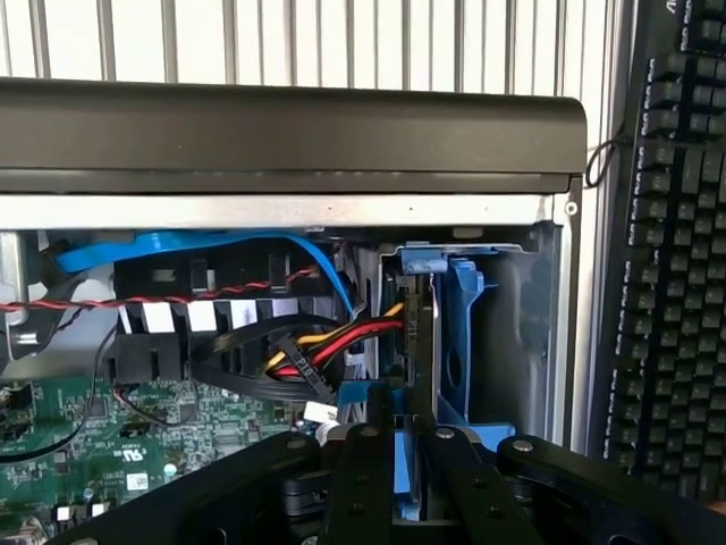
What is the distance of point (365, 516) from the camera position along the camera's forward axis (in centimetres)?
7.4

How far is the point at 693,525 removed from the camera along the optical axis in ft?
0.241

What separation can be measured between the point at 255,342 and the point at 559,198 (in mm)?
158

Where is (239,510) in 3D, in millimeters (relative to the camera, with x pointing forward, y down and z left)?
(88, 46, 24)

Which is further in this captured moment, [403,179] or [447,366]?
[447,366]

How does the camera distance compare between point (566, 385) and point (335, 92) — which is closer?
point (335, 92)

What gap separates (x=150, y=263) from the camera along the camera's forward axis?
21.4 centimetres

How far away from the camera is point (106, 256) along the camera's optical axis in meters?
0.158

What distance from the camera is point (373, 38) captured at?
318 millimetres

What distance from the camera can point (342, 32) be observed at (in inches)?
12.38

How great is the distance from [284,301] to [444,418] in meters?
0.096

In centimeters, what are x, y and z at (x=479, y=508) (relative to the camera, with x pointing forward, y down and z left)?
(7.5, 3.9, -2.0)

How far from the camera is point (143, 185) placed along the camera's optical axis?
145 mm

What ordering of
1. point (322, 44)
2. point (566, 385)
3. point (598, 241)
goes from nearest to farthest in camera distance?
point (566, 385)
point (322, 44)
point (598, 241)

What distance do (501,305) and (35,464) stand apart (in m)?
0.317

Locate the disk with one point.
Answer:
[405, 470]

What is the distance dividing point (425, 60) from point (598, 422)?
31.4 cm

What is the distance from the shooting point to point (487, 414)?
0.744 feet
